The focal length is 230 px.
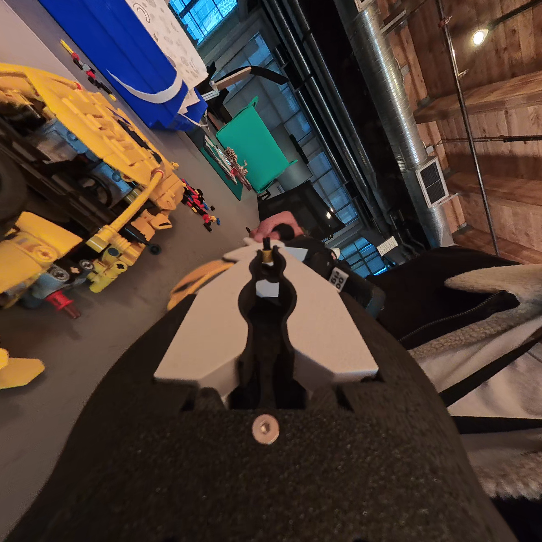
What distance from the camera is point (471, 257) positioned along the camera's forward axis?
36.5cm

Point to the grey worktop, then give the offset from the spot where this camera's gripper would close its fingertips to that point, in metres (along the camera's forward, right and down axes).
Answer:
[123,337], offset (-0.006, -0.096, 0.057)

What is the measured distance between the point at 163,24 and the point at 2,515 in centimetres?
68.8

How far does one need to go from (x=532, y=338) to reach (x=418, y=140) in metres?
4.038

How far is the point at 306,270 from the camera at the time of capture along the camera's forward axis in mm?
110

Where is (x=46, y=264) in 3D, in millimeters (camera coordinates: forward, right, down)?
(92, -91, -3)

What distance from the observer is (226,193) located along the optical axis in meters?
0.653

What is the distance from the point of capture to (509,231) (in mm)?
3581

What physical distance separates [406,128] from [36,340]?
164.33 inches

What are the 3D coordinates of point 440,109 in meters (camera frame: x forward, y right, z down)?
(3.009, 2.239, -2.134)

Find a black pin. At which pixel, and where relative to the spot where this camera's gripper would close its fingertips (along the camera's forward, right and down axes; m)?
(266, 247), offset (-0.014, -0.003, 0.000)

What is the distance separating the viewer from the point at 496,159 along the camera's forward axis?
10.163ft

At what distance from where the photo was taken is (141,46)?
1.158 feet

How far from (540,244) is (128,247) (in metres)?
5.005

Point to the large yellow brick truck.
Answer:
(96,164)

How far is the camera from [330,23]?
3.955 m

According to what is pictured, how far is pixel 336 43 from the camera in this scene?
13.457 ft

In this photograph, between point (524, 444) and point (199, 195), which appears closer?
point (524, 444)

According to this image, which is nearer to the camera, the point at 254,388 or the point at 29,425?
the point at 29,425

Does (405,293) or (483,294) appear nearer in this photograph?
(483,294)
